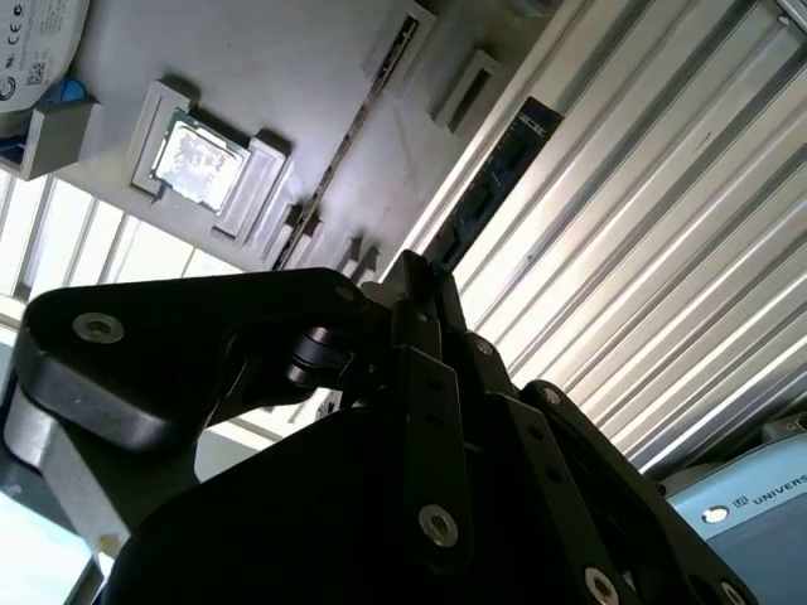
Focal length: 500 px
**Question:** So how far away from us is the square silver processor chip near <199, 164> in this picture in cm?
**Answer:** 23

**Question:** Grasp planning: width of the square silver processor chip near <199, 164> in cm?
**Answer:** 4

